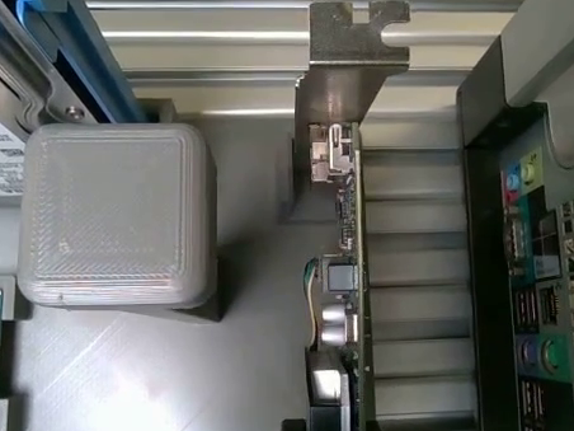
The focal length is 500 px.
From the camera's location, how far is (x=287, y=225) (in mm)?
220

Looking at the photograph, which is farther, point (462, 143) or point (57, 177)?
point (462, 143)

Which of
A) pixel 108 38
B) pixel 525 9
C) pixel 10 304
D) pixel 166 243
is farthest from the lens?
pixel 108 38

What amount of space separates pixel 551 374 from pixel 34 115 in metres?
0.18

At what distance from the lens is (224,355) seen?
20.6 cm

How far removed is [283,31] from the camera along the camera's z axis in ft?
0.81

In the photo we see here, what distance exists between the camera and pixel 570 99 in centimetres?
17.6

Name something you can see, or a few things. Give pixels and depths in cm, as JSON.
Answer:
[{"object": "gpu", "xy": [344, 282], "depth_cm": 13.5}, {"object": "grey tray", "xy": [142, 385], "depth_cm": 20.1}, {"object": "pale ribbed block", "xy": [117, 212], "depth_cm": 7.4}]

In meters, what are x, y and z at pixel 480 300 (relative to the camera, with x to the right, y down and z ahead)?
(0.081, 0.036, 0.205)

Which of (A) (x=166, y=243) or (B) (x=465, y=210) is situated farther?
(B) (x=465, y=210)

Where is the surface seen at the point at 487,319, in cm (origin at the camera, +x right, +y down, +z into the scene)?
(8.3, 4.3, 20.3)

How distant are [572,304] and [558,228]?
0.088 feet

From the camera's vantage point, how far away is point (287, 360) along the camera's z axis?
8.11 inches

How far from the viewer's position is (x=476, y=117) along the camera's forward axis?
20.9 centimetres

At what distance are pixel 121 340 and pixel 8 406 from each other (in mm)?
47

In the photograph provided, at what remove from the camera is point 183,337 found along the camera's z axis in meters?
0.21

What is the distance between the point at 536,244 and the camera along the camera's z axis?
0.18 m

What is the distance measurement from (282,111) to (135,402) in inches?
5.62
